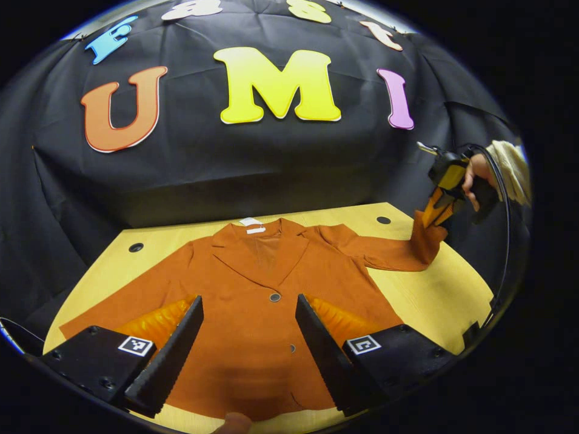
The distance from the camera to the spot at pixel (302, 172) is 57 cm.
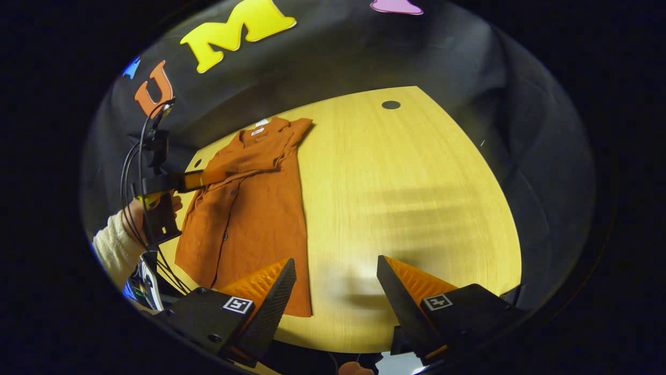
The distance from the camera to the spot at pixel (294, 156) is 41 cm.
